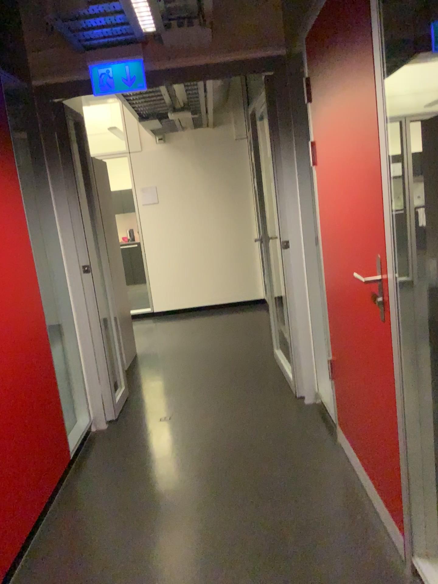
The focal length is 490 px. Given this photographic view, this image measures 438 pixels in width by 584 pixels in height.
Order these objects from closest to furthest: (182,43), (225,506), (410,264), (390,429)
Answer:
(410,264)
(390,429)
(225,506)
(182,43)

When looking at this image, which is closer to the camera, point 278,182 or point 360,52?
point 360,52

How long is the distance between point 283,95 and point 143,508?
239 cm

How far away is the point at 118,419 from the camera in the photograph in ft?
10.9

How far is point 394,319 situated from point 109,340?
8.19 ft

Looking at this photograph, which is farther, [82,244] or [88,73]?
[82,244]

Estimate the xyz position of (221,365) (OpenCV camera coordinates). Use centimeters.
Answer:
(3, 69, 421)

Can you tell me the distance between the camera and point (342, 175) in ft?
6.42

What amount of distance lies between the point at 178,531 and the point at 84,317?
5.03 ft

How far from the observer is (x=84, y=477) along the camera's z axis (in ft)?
8.61

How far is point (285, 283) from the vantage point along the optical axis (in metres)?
3.25

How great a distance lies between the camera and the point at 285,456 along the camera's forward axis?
2602 mm

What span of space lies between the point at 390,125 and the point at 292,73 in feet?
4.51

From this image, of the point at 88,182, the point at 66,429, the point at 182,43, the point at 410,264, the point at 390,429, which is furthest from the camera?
the point at 88,182

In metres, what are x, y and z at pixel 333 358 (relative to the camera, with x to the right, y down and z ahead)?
(0.56, 0.36, 2.38)

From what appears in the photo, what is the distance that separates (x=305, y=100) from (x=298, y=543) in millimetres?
2039

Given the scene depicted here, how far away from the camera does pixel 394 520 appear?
1.77 m

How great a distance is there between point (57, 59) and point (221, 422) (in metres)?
2.41

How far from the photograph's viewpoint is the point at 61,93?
2.97m

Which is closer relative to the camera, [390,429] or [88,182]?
[390,429]

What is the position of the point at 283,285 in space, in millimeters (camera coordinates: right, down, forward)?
(441, -3, 3303)

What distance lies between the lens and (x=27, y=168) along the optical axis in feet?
8.82

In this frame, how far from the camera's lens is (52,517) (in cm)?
230
